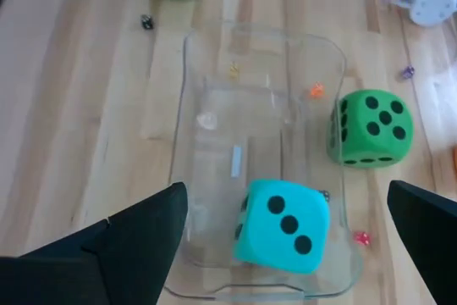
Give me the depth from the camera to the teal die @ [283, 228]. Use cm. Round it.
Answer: 25
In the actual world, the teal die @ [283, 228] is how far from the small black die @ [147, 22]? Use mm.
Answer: 323
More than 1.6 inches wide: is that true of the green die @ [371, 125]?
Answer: yes
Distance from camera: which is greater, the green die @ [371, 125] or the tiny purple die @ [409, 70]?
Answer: tiny purple die
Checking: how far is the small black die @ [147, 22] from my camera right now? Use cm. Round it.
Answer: 37
